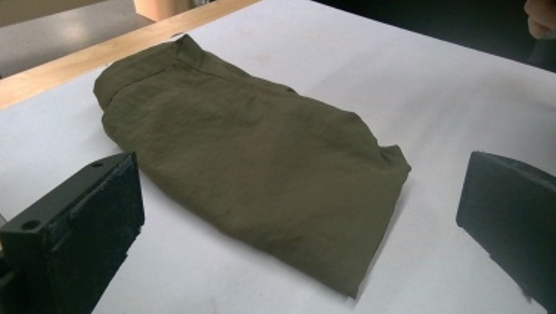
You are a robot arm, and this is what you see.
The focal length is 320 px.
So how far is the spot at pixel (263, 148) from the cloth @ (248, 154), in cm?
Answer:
1.3
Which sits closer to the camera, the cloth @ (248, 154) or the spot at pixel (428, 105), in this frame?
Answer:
cloth @ (248, 154)
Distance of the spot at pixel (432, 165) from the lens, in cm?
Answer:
31.8
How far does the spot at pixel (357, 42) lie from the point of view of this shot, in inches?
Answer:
19.7
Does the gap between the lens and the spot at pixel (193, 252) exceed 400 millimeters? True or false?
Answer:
false
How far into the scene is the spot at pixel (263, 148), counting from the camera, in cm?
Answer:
26.9
